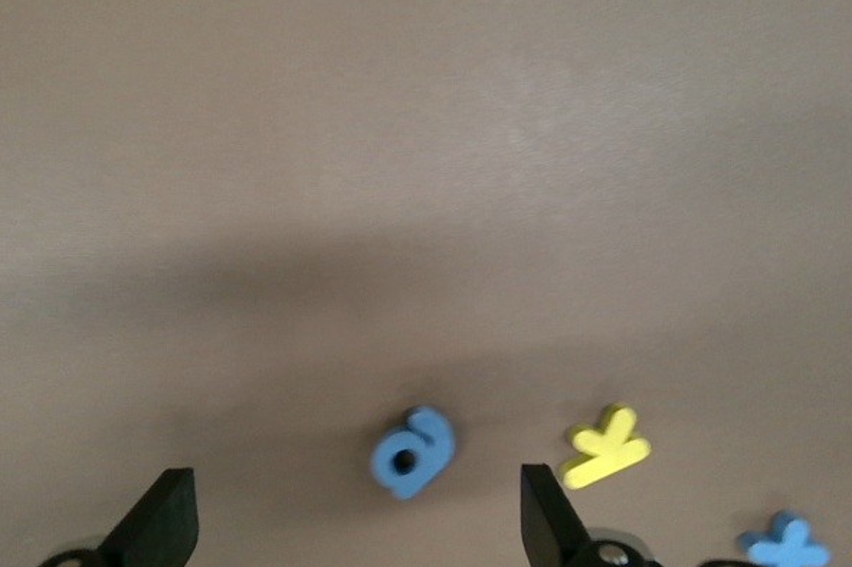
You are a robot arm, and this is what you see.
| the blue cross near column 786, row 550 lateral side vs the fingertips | Right |
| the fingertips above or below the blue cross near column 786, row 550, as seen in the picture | Above |
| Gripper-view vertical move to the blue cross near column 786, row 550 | Down |
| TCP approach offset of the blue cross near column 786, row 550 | 4cm |
